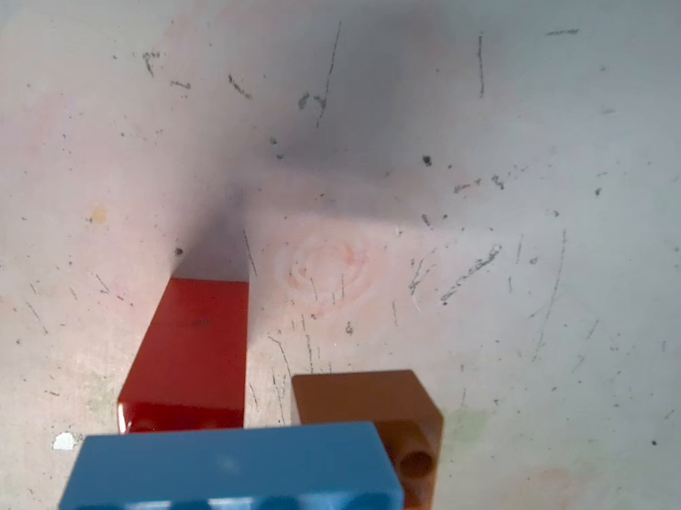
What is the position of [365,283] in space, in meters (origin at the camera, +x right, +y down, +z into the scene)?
(0.008, 0.011, 0.190)

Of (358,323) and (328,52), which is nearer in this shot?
(328,52)

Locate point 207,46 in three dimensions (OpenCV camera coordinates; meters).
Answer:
(-0.045, -0.066, 0.154)

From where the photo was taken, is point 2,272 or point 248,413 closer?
point 2,272

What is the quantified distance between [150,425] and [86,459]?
0.092 ft

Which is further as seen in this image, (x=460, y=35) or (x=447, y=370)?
(x=447, y=370)

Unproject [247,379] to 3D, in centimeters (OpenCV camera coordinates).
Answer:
(-4.0, 5.1, 19.4)

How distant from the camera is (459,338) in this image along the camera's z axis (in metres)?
0.205

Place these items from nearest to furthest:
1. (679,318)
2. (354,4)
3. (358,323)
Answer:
(354,4)
(358,323)
(679,318)

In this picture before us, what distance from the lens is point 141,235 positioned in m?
0.168

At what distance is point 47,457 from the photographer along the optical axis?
0.190 m

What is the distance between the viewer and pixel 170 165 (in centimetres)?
16.3

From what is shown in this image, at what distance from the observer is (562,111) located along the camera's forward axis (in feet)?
0.601

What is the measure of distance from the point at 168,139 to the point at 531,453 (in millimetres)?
202

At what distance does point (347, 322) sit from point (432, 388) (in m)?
0.048

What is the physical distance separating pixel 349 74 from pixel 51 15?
0.338ft

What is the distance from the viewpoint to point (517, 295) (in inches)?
7.99

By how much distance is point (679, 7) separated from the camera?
18.0 centimetres

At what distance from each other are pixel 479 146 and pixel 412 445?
0.358ft

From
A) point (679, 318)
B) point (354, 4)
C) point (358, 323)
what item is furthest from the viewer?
point (679, 318)

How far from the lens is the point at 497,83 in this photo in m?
0.176

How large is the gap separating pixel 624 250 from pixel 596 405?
0.066 metres

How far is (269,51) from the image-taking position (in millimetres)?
158
